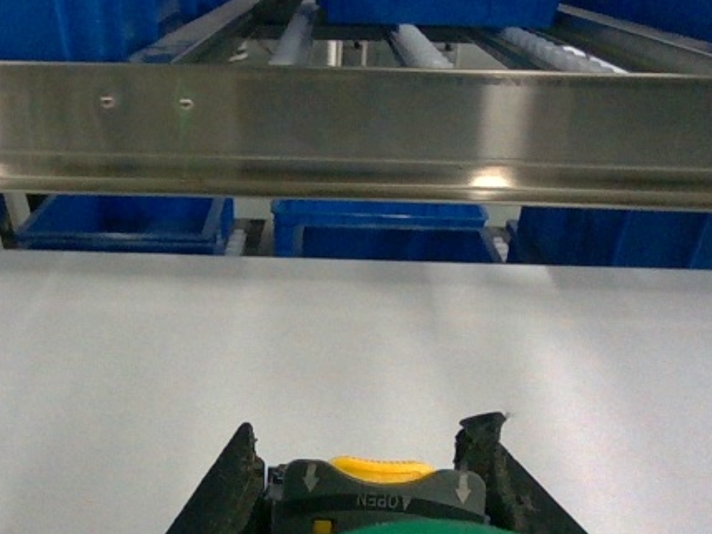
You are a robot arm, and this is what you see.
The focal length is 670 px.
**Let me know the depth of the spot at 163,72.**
Its depth is about 18.2 inches.

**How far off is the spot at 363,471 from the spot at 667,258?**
It's about 35.2 inches.

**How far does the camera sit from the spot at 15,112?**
The camera is 18.4 inches from the spot at 15,112.

